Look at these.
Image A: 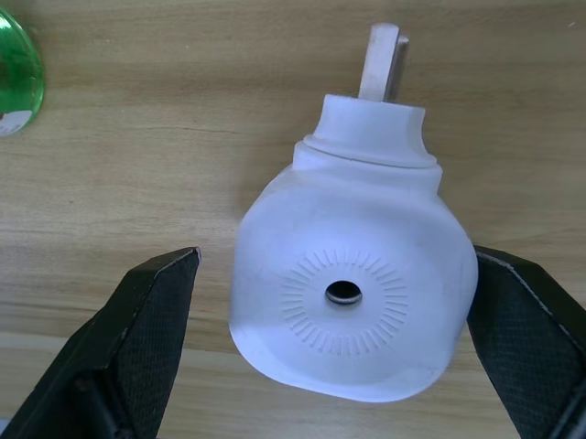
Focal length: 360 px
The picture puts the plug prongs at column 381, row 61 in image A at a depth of 76mm.
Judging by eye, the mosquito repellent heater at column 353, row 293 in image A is 82mm from the camera.
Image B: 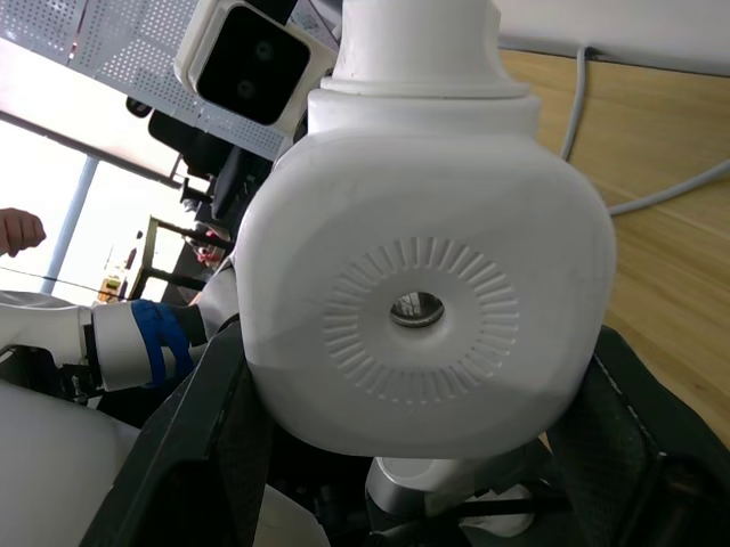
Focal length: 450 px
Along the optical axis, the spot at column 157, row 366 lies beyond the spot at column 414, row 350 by 246mm.
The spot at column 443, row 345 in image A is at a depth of 81mm.
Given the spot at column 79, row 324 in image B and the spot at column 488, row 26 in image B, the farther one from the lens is the spot at column 79, row 324 in image B.
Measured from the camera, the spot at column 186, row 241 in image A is 124mm away.
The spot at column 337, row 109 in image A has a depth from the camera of 75mm.
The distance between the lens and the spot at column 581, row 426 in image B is 75mm.
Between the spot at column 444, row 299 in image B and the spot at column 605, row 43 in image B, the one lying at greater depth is the spot at column 605, row 43 in image B.
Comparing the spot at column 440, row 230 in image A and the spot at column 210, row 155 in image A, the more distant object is the spot at column 210, row 155 in image A.
